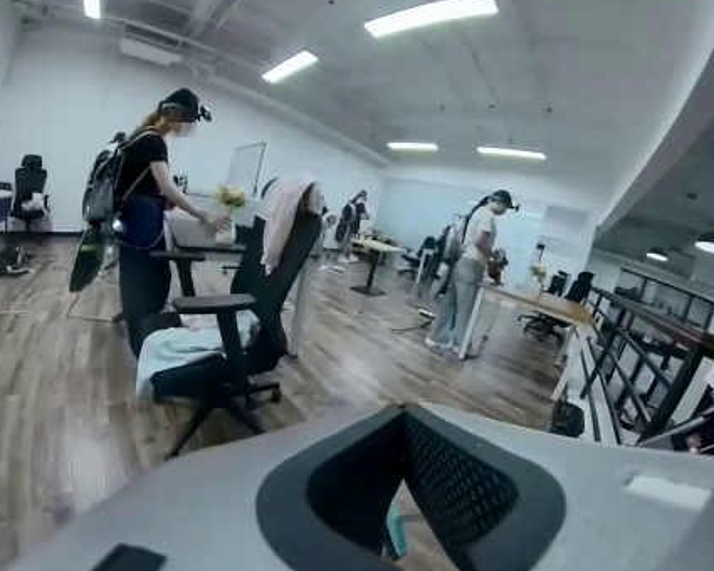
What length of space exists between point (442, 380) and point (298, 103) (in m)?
5.20

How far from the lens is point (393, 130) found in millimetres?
5714

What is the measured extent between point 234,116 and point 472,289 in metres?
4.83

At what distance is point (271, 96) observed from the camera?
3.92 meters

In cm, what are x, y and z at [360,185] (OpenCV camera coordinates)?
(4.0, -251.5, 617.5)

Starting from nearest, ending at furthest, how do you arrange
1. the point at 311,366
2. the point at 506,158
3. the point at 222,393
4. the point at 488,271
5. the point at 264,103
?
the point at 222,393
the point at 311,366
the point at 488,271
the point at 264,103
the point at 506,158

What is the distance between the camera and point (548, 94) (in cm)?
260.2

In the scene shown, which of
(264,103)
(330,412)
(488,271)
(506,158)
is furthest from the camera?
(506,158)

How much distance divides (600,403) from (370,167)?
6.52 metres

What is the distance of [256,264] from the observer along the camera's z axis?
45.83 inches

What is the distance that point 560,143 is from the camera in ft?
12.11

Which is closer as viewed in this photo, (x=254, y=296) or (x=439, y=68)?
(x=254, y=296)

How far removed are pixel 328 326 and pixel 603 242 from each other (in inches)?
239.11

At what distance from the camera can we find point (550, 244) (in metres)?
4.43

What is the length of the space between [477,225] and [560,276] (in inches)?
159.12

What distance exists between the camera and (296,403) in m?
1.38

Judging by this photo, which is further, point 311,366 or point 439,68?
point 439,68

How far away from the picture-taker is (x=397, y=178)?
6.25 meters

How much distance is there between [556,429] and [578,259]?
4488 mm

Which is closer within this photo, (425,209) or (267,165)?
(267,165)

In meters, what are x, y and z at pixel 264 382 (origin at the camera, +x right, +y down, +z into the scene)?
(-0.514, 0.527, 1.357)

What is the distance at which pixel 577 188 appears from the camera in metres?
3.66

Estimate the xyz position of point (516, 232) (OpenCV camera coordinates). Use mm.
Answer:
(3299, -1107, 4592)
